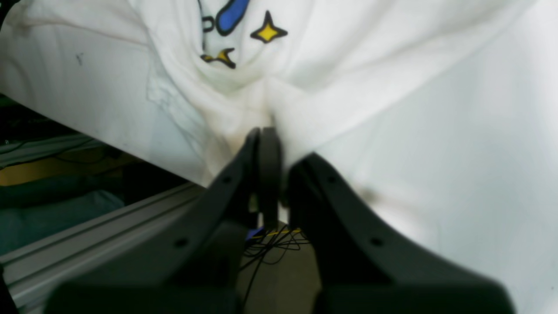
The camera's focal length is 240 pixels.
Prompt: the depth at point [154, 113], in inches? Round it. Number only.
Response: 10

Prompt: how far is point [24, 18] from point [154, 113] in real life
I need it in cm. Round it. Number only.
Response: 29

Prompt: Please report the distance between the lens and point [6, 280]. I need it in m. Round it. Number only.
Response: 0.17

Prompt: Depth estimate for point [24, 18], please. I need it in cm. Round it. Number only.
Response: 33

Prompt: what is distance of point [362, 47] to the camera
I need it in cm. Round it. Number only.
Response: 12

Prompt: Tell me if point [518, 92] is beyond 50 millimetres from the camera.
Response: yes

